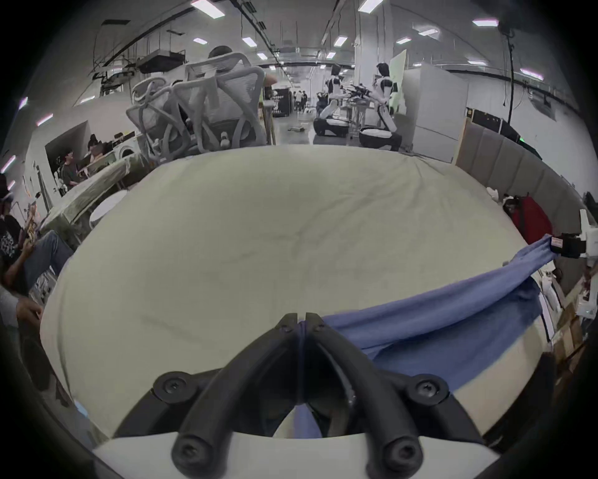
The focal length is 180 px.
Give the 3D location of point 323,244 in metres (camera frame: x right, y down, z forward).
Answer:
(0.042, 0.009, 0.314)

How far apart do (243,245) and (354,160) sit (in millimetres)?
596

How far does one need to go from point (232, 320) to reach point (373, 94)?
9.934ft

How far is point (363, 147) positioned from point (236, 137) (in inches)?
95.85

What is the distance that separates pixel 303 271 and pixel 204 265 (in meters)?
0.171

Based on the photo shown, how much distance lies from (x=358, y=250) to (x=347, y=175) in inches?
13.34

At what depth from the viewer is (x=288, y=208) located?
400mm

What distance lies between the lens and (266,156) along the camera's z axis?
2.345 feet

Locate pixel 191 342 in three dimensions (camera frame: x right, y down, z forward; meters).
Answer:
(-0.142, 0.135, 0.180)

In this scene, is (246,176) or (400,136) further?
(400,136)

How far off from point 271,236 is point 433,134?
136.16 inches

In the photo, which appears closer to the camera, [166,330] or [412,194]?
[166,330]

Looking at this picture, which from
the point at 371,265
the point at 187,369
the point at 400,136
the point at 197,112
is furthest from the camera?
the point at 400,136

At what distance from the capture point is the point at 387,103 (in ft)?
6.474

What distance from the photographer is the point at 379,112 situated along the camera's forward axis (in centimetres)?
218.5

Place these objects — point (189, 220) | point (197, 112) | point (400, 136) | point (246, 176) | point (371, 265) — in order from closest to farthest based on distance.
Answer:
point (371, 265) < point (189, 220) < point (246, 176) < point (197, 112) < point (400, 136)

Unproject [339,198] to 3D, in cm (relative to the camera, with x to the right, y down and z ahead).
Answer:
(10.0, -10.6, 43.4)

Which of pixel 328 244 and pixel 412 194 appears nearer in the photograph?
pixel 328 244

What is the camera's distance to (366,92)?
1.875 metres

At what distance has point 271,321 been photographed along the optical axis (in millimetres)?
211

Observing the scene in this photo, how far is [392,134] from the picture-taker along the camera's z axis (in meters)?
2.275

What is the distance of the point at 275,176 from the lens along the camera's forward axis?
538 millimetres

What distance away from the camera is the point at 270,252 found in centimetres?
30.1
